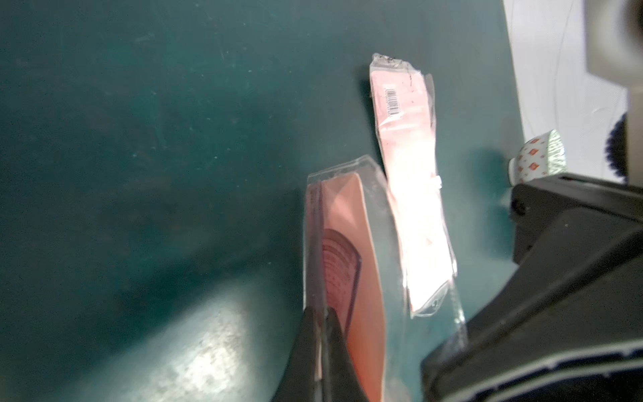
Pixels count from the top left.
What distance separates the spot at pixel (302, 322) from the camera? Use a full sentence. The camera sees the spot at pixel (302, 322) at a depth of 3.3 inches.
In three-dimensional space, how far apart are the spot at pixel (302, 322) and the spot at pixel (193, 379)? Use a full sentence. Between the spot at pixel (302, 322) and the spot at pixel (193, 379), the distance is 3.0 inches.
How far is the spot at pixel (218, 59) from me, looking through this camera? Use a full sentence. The spot at pixel (218, 59) sits 5.0 inches from the camera.
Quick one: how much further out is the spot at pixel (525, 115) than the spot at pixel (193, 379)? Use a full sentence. The extra depth of the spot at pixel (525, 115) over the spot at pixel (193, 379) is 14.0 inches.
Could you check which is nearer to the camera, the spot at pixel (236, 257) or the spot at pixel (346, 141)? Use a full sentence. For the spot at pixel (236, 257) versus the spot at pixel (346, 141), closer to the camera is the spot at pixel (236, 257).
